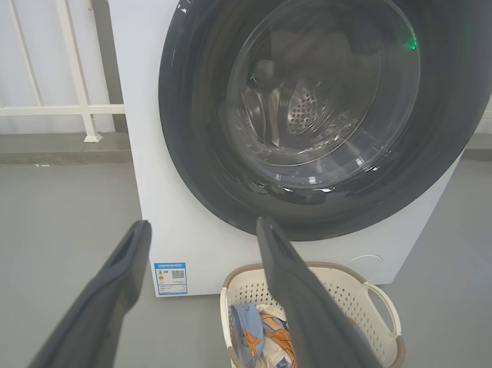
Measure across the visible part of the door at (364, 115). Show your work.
Real size ≈ 47.4 cm
Edges: (160, 115), (481, 115)
Size in pixels = 481 - 160 = 321 px
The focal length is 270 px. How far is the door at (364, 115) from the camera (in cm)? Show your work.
Distance from the camera = focal length * real size / size in pixels = 270 * 47.4 / 321 = 39.9 cm
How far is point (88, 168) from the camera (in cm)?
124.2
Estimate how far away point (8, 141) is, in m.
1.241
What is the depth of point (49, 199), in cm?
101.1
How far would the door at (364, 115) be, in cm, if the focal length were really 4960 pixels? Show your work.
Distance from the camera = focal length * real size / size in pixels = 4960 * 47.4 / 321 = 732.4 cm
